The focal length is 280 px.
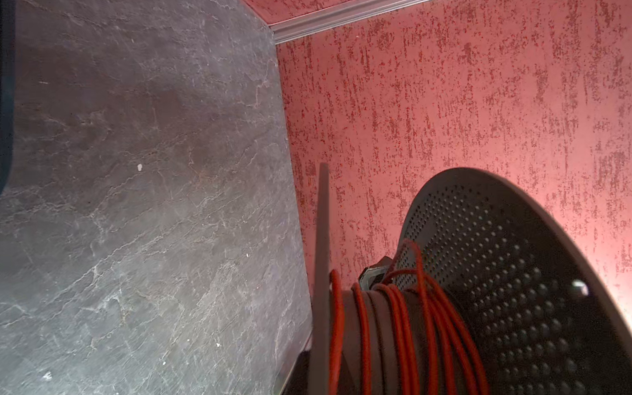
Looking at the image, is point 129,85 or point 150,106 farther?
point 150,106

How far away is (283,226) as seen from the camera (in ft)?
2.146

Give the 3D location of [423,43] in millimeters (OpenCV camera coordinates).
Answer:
(254, -338, 671)

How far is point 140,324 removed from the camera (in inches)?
11.30

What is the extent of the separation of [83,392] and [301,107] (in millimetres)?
678

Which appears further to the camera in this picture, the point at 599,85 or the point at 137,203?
the point at 599,85

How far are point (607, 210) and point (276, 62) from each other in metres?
0.825

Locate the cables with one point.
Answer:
(407,347)

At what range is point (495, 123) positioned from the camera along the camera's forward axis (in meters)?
0.654

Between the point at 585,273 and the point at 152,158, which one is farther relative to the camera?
the point at 152,158

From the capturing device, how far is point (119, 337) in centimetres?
26.5

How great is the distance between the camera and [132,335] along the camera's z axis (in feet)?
0.910

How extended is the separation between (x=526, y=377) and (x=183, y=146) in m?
0.389

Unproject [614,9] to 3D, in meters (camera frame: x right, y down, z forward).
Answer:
(0.603, -0.353, 0.570)

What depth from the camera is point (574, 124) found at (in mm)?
614

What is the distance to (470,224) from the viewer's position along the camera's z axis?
0.112m

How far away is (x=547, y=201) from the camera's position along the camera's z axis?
0.648m

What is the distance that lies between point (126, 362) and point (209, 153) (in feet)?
0.852
